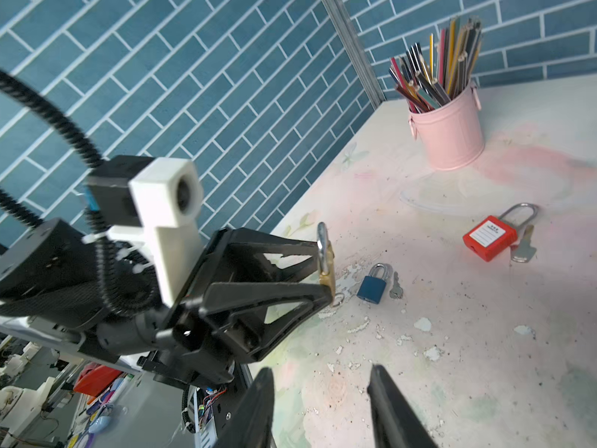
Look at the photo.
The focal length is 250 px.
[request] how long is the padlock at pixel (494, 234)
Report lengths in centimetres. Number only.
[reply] 10.1
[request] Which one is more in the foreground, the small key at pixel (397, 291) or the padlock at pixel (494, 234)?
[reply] padlock
